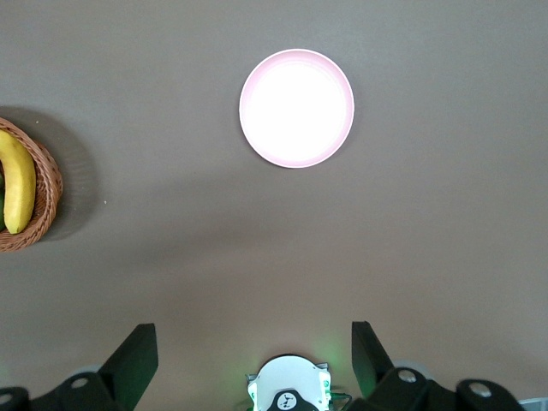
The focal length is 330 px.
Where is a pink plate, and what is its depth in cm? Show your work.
Location: (295, 108)
Edge pixels: (296, 49), (296, 168)
Span in pixels = 168 − 49 = 119 px
True span ≈ 19.8 cm
Distance = focal length × true span ÷ span in pixels = 330 × 19.8 ÷ 119 = 54.9 cm
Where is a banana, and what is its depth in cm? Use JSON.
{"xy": [17, 181], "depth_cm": 55.8}
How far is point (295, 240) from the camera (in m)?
0.66
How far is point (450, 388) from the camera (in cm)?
77.1
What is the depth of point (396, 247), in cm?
66.5
